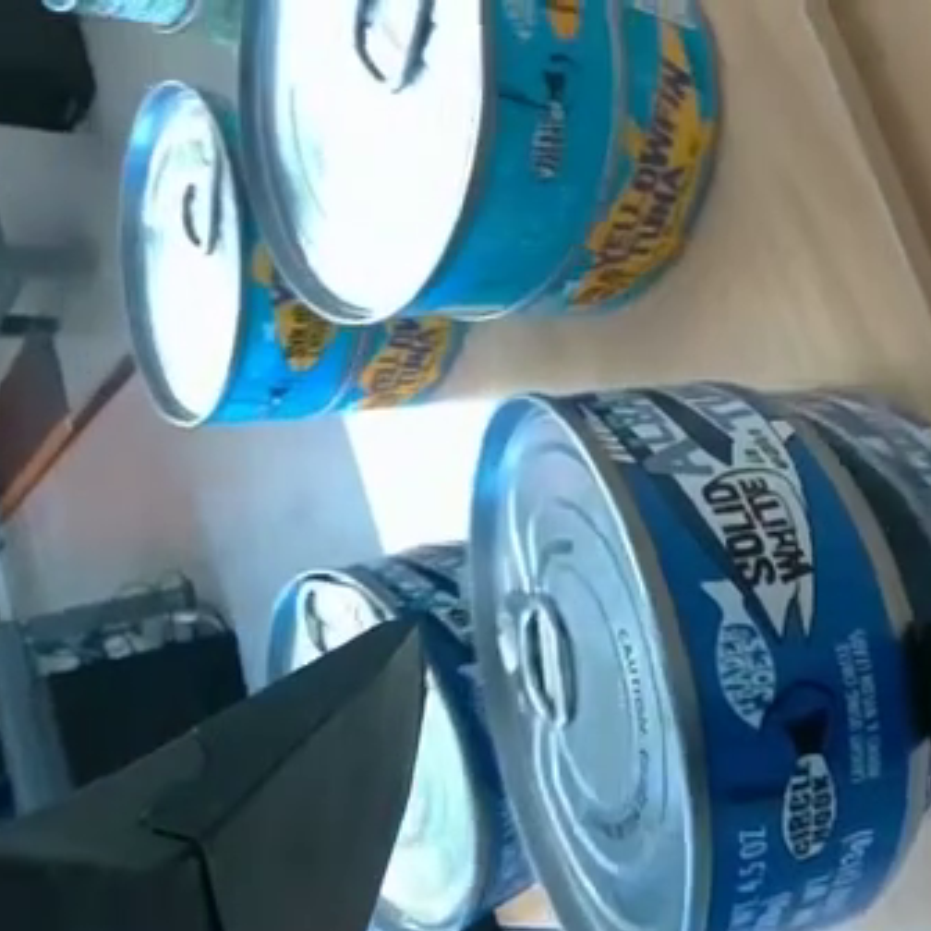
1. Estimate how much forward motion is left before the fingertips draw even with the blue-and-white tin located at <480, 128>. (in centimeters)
about 5.7 centimetres
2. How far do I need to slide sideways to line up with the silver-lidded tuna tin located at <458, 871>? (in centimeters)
3.8 centimetres left
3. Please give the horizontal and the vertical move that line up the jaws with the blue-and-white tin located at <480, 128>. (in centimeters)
2.9 centimetres left, then 6.3 centimetres up
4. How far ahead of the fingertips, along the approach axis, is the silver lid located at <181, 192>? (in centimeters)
about 13.4 centimetres
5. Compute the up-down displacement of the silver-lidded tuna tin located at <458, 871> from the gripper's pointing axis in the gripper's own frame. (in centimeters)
7.1 centimetres down
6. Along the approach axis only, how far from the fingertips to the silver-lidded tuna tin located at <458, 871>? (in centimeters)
about 4.4 centimetres
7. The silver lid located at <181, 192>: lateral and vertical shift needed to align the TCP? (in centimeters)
11.3 centimetres left, then 5.4 centimetres up
